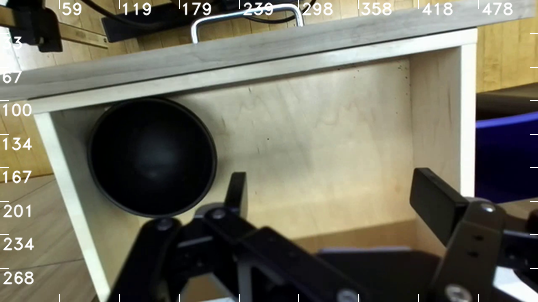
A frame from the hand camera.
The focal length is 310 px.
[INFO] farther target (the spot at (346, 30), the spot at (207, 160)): spot at (207, 160)
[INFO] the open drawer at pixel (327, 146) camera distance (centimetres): 36.1
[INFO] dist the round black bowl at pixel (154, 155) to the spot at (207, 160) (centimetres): 7.6
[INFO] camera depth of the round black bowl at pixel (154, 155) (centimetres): 34.2
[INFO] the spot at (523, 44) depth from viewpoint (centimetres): 102.9
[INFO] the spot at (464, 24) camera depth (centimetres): 23.1
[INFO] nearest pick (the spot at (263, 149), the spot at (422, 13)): spot at (422, 13)
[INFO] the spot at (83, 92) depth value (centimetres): 24.7
